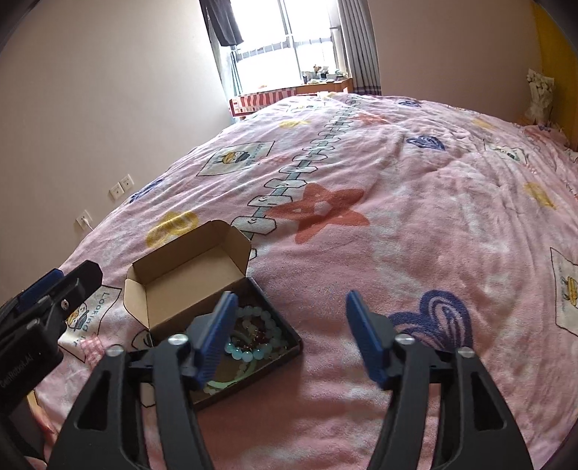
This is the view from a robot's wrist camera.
the depth at pixel (x=301, y=120)? 773 millimeters
How much distance lies between pixel (x=301, y=120) and pixel (x=209, y=126), point to point? 1321 millimeters
Do you think pixel (x=138, y=293) or pixel (x=200, y=180) is closer to the camera? pixel (x=138, y=293)
Find the distance between pixel (x=367, y=150) and the camera. 517 millimeters
distance from camera to pixel (x=205, y=411)? 177 millimeters
Which of pixel (x=209, y=126) or pixel (x=328, y=421) is the shorter distance from the camera? pixel (x=328, y=421)
Let me check the distance from pixel (x=138, y=293) to pixel (x=200, y=180). 372 millimeters
